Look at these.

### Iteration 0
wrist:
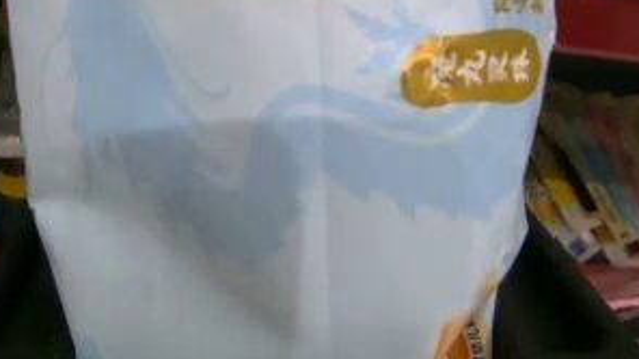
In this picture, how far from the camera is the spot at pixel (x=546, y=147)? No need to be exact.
Approx. 902 mm

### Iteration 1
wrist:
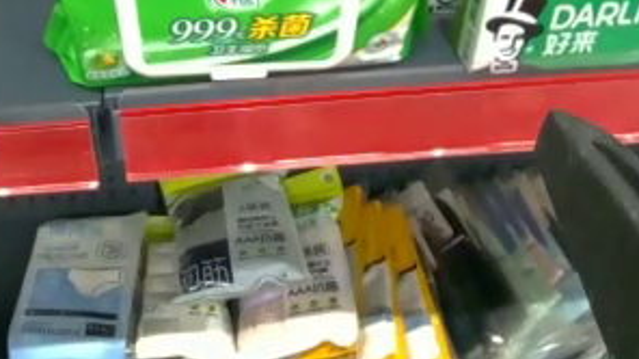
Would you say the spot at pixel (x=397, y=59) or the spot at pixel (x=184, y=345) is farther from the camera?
The spot at pixel (x=184, y=345)
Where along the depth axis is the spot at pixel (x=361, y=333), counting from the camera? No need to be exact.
Approx. 688 mm

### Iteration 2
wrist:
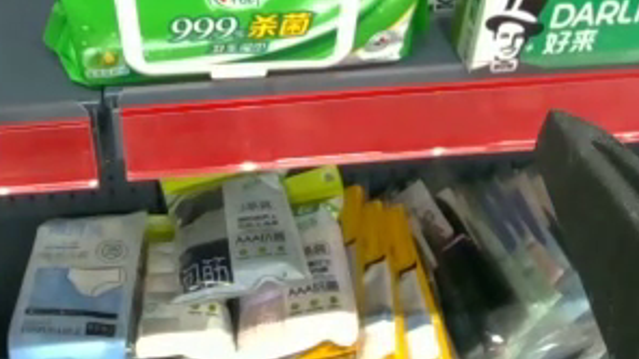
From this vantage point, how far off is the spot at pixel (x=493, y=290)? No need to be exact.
Approx. 739 mm
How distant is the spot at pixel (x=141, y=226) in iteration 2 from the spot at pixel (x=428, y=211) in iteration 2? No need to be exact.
Approx. 312 mm
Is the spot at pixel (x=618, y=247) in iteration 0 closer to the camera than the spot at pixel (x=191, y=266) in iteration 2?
No
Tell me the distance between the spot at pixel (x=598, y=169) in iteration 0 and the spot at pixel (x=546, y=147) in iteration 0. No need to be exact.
Approx. 68 mm
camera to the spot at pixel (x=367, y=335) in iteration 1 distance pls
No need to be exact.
Approx. 687 mm
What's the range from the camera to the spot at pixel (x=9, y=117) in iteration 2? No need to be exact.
Approx. 363 mm
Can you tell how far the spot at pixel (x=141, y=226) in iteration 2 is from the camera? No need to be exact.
Approx. 773 mm
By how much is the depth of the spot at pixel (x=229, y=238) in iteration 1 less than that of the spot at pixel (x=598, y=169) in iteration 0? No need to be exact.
201 mm
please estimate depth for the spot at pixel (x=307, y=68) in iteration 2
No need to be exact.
Approx. 384 mm
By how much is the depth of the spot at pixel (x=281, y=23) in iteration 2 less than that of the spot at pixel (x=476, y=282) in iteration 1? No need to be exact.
401 mm
